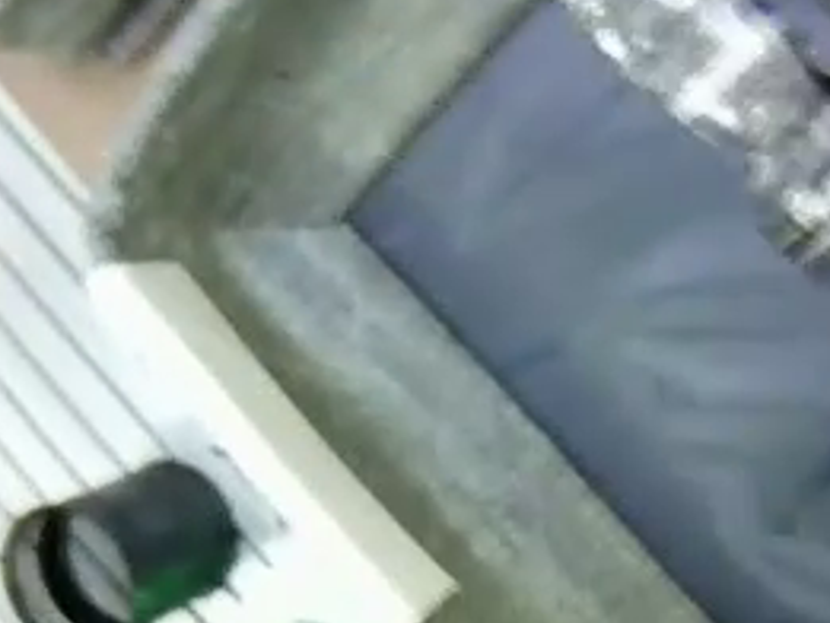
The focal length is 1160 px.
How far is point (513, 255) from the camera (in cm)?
36.5
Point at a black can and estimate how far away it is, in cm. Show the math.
Position in the image: (154, 545)
Edge pixels: (89, 494), (153, 622)
Size in the image = sqrt((153 - 89)**2 + (622 - 494)**2) = 143 px
Physical size ~ 7.0 cm
Depth = focal length * physical size / size in the image = 1160 * 7.0 / 143 = 56.8 cm
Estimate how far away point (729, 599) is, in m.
0.364
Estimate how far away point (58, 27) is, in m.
0.349
